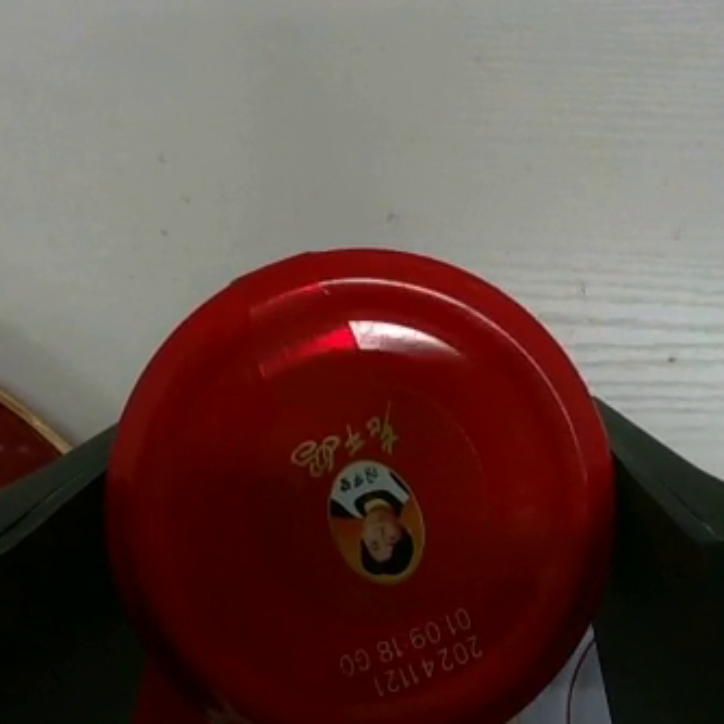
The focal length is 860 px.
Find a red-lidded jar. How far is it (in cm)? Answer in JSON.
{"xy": [360, 477], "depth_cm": 10.8}
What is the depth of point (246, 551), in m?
0.106
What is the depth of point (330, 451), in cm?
10.8
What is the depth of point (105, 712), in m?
0.080
